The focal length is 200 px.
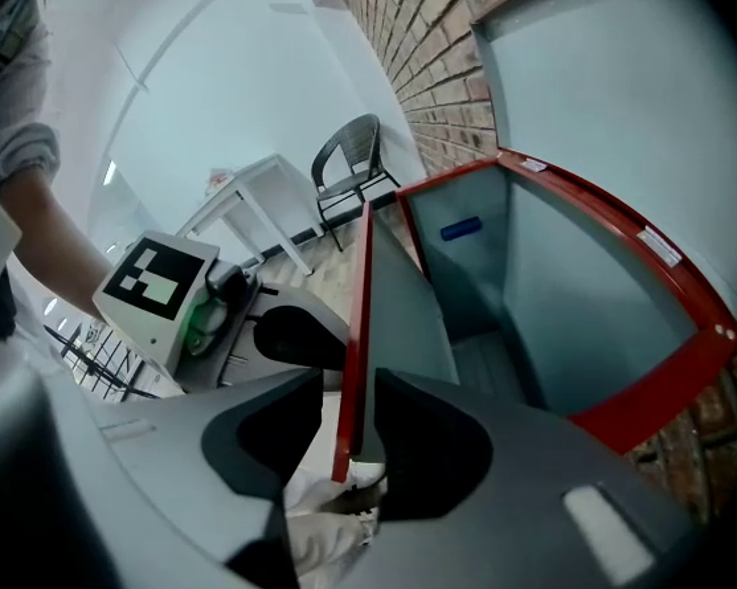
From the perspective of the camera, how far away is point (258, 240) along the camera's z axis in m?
1.742

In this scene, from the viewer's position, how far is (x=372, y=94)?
0.842 metres

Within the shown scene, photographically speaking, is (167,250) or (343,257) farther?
(343,257)

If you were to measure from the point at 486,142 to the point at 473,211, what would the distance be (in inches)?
7.36

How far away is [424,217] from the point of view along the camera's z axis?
0.310m

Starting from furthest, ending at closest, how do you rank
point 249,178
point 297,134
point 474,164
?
point 297,134 → point 249,178 → point 474,164

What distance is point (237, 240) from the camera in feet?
5.518

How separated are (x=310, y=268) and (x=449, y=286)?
1.072 m

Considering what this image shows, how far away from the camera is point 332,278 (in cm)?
117.3

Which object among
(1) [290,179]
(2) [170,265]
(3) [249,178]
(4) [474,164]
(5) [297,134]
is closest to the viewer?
(2) [170,265]

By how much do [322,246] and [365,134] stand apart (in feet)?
2.889

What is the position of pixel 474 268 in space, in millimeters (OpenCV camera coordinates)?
(225, -53, 397)

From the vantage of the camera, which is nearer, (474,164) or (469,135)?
(474,164)

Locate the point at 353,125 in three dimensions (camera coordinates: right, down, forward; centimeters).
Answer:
(-7.3, -102.8, 96.4)

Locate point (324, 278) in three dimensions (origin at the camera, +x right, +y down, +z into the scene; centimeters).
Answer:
(-27.1, -9.8, 121.2)

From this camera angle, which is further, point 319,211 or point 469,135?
point 319,211

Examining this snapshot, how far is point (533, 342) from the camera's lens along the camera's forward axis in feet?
1.098

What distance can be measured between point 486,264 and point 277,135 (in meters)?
1.504

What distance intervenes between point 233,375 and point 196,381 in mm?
24

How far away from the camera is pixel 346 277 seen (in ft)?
3.714

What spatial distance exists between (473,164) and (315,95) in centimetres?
130.9

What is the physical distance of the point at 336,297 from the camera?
41.14 inches

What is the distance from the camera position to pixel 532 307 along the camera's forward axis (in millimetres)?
316
